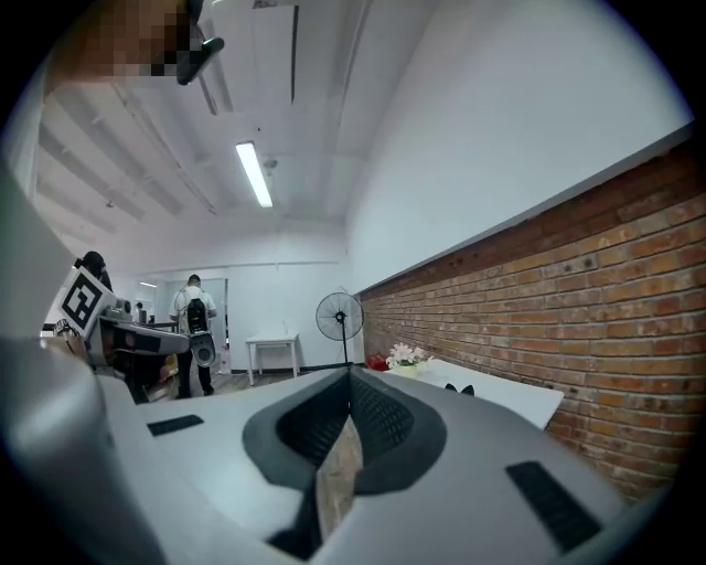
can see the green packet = NO
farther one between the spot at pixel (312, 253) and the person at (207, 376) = spot at pixel (312, 253)
